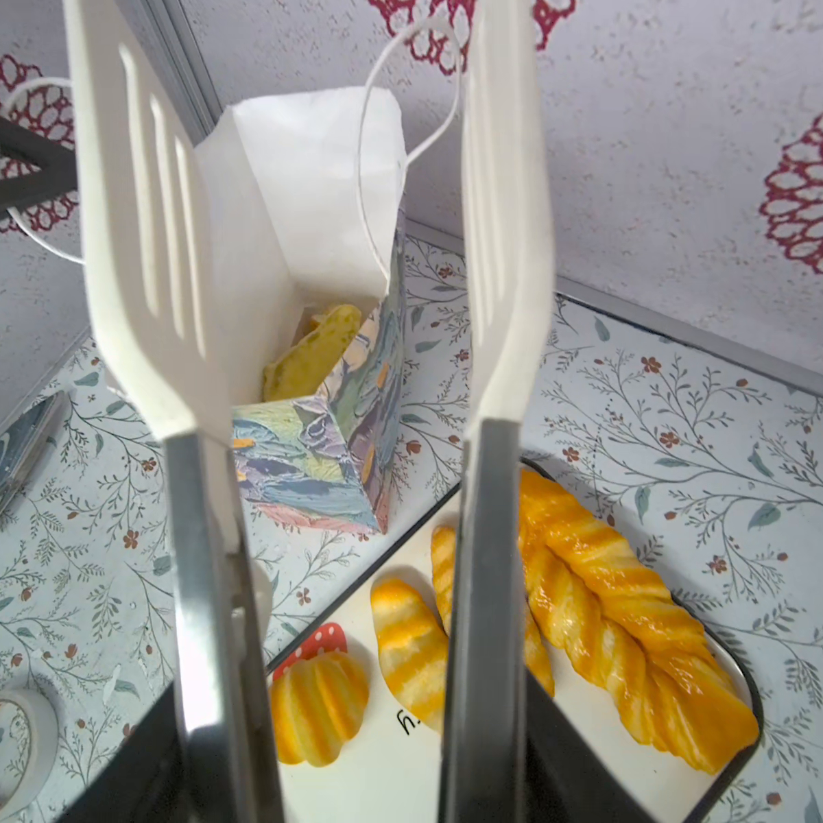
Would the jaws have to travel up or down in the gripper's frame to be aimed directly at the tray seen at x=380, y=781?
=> down
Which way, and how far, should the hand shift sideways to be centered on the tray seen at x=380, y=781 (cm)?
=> right by 1.9 cm
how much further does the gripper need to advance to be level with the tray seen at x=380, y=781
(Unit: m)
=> 0.138 m
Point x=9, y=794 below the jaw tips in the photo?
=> yes
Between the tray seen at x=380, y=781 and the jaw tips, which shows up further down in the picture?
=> the tray seen at x=380, y=781
